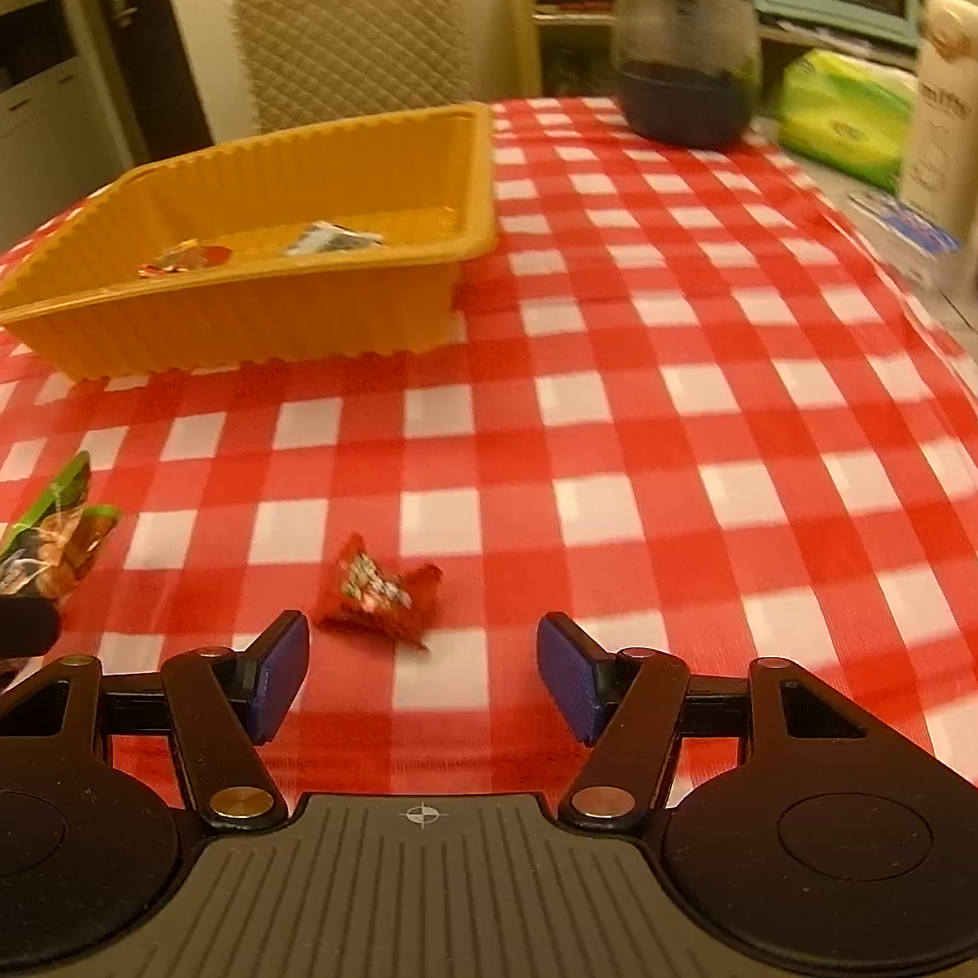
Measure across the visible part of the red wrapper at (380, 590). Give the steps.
True span ≈ 3.7 cm
Edge pixels: (327, 577), (436, 605)
Span in the image = √((436 − 327)² + (605 − 577)²) = 113 px
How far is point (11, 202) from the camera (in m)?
1.942
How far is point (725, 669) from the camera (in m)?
0.160
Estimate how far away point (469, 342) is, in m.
0.276
